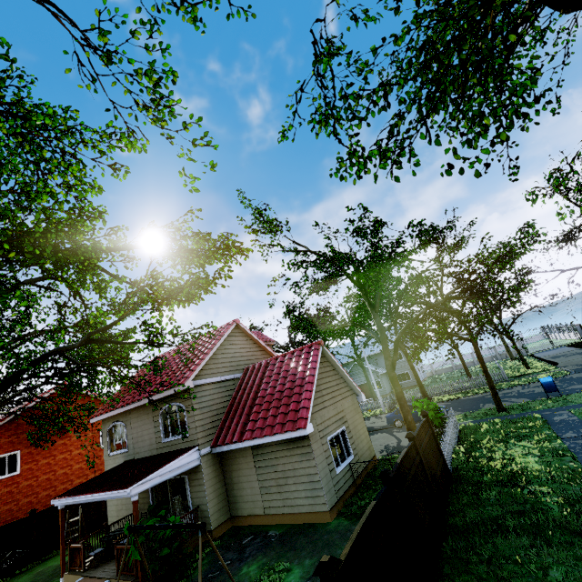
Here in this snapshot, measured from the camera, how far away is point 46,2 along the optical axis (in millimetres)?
8594

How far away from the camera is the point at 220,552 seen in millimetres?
10695

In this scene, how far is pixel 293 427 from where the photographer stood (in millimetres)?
11305

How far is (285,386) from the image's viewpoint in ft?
44.9

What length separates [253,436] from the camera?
12.1 m

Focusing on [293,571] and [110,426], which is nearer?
[293,571]

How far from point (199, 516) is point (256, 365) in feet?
23.2

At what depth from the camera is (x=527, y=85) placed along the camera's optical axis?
3.68 m

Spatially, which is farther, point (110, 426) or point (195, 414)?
point (110, 426)

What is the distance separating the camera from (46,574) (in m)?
13.4

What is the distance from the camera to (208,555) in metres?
10.8

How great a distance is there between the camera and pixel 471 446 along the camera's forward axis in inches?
543

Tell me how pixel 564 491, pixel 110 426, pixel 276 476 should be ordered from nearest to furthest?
pixel 564 491, pixel 276 476, pixel 110 426

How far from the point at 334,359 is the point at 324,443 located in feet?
14.3

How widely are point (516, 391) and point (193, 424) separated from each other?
24676 millimetres

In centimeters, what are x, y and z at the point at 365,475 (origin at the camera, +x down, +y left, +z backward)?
(795, -320, -1257)

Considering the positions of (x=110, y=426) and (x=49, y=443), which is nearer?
(x=110, y=426)

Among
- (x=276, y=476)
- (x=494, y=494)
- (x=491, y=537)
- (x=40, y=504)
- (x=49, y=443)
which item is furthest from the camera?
(x=49, y=443)

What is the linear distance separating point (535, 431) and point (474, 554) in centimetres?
953

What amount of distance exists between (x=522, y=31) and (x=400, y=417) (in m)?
23.1

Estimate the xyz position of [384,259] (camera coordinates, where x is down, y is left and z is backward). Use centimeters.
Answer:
(-151, -450, -1404)

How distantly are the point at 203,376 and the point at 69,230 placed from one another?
871cm

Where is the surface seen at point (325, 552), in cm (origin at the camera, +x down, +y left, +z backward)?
(785, -102, -873)
